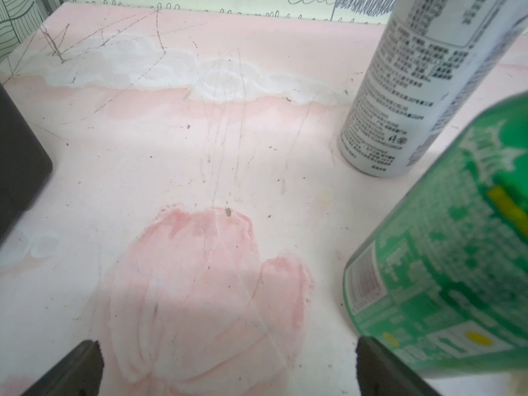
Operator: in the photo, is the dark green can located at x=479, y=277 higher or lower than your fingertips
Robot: higher
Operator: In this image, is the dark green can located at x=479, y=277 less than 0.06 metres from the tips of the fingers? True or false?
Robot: false
